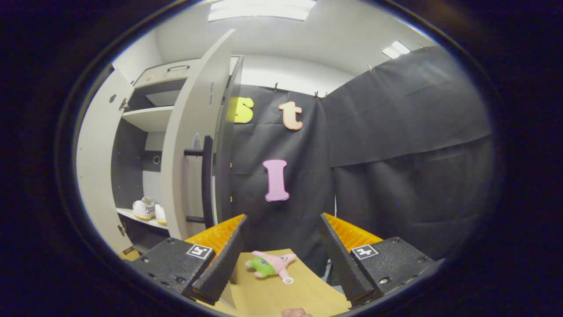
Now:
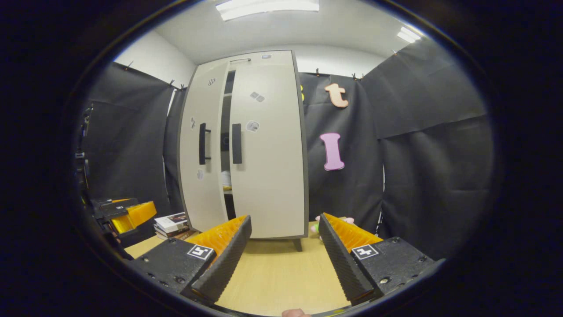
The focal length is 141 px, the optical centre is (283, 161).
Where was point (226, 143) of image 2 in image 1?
[156, 162]
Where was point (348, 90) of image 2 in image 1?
[305, 110]
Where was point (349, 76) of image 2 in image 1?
[311, 94]
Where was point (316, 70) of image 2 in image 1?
[275, 85]
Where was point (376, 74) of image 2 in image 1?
[341, 93]
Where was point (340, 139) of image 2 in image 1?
[286, 167]
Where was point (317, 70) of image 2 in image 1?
[276, 84]
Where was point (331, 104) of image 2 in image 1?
[282, 125]
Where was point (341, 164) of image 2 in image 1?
[285, 195]
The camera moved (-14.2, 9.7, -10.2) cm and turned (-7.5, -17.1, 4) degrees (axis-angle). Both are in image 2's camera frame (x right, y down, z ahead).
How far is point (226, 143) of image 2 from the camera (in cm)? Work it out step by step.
In image 1: (156, 162)
Lens distortion: too large to triangulate
Depth ≈ 75.9 cm
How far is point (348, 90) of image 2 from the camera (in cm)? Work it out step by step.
In image 1: (305, 110)
Lens distortion: too large to triangulate
Depth ≈ 102.0 cm
